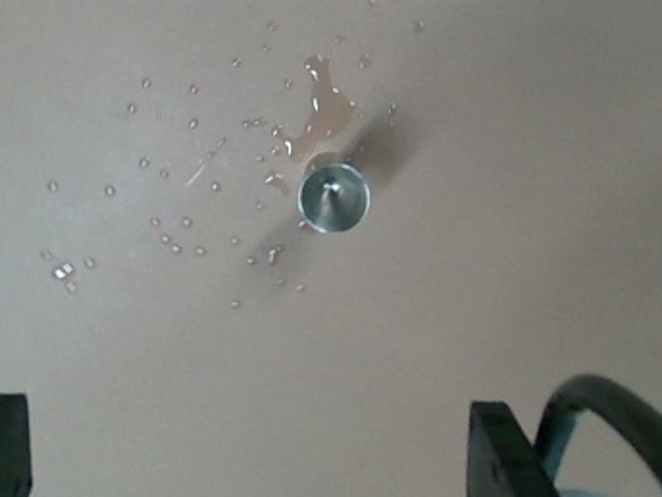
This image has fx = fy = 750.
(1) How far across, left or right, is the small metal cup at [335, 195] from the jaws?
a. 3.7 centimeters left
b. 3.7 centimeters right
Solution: b. 3.7 centimeters right
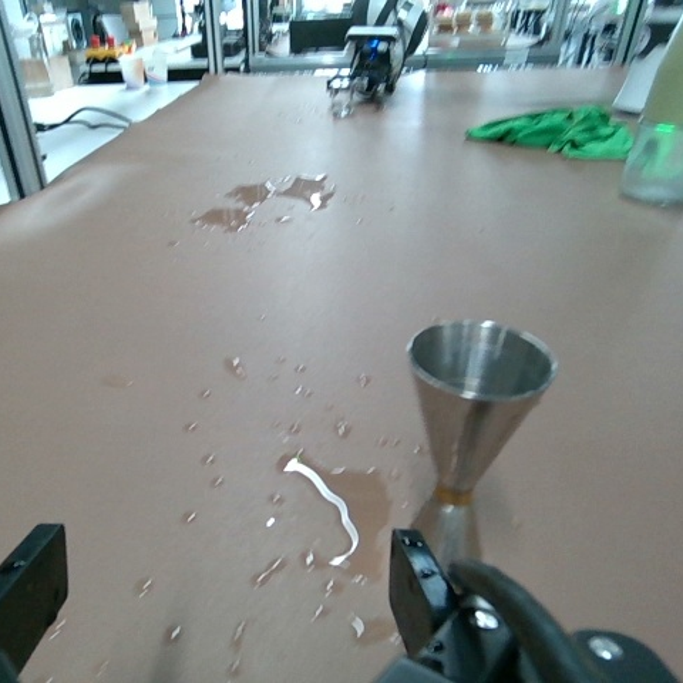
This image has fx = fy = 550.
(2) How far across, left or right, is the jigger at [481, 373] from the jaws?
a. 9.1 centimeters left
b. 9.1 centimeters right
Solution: b. 9.1 centimeters right
